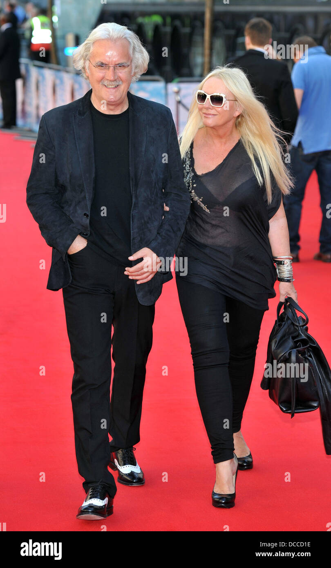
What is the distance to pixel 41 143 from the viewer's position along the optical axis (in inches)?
127

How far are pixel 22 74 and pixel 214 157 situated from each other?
46.0 feet

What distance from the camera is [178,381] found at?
193 inches

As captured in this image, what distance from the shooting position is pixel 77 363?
10.9 ft

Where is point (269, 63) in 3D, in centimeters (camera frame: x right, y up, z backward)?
(90, 189, -689)

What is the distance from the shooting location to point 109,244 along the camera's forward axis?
3270 millimetres

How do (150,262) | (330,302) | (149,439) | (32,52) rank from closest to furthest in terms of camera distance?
1. (150,262)
2. (149,439)
3. (330,302)
4. (32,52)

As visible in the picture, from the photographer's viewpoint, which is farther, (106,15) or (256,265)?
(106,15)

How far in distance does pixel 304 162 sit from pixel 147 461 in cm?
454

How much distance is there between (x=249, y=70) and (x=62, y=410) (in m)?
3.78

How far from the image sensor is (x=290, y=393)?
3.50 metres

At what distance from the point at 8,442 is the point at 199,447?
37.8 inches

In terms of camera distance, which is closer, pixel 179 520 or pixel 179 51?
pixel 179 520

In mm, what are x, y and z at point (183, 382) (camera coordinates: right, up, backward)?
(108, -599, -4871)

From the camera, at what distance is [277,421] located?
436 cm

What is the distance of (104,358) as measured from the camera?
3316 millimetres

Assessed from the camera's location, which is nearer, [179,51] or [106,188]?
[106,188]

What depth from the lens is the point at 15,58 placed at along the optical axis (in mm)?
15859

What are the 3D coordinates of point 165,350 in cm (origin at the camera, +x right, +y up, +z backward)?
(0, -45, -542)

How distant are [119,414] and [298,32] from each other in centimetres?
1613

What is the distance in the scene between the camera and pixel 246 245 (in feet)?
11.6

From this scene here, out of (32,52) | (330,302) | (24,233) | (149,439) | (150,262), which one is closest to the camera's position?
(150,262)

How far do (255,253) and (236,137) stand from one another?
0.53 metres
